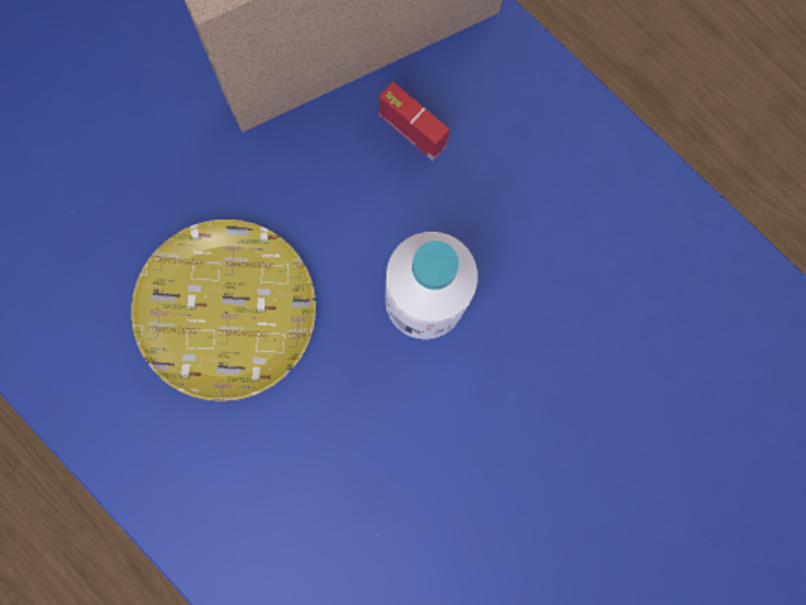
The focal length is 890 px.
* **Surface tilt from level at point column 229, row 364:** 0 degrees
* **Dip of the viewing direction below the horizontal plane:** 80 degrees
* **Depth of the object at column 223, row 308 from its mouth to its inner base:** 1.1 cm
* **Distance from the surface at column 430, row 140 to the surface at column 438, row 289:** 15.4 cm
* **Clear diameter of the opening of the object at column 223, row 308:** 13.9 cm
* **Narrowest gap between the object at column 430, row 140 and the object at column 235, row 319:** 13.0 cm
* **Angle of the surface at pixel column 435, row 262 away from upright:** 90 degrees
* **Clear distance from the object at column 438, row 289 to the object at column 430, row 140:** 8.3 cm
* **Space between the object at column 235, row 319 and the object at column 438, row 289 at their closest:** 5.5 cm
